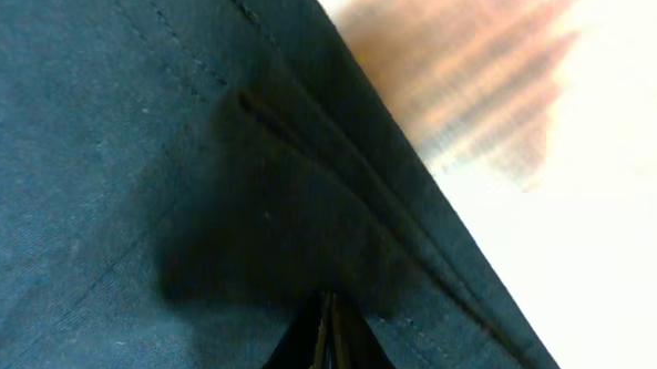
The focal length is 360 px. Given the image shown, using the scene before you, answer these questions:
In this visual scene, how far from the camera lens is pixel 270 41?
0.074 meters

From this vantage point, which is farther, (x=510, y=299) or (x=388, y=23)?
(x=510, y=299)

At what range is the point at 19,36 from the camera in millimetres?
72

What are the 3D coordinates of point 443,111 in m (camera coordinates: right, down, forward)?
(0.025, -0.016, 0.077)

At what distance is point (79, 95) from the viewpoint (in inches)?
2.97

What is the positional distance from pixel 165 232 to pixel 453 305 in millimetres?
75

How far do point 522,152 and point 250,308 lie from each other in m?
0.076

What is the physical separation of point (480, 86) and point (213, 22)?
0.057 meters

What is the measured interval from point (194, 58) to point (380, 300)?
71 mm

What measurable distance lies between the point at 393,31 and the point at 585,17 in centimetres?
3.8

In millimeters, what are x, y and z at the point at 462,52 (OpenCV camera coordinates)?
(28, -27, 73)

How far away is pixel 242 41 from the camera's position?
7.4 centimetres

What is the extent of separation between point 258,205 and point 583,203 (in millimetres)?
77

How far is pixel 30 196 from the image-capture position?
83 millimetres

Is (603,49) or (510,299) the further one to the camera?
(510,299)

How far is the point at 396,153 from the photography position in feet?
0.267

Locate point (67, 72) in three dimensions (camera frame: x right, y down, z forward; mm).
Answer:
(-54, -23, 74)

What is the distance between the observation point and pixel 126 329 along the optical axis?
95mm

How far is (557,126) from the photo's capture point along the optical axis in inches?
3.08

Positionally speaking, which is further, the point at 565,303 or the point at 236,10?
the point at 565,303

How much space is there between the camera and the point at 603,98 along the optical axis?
7.6cm
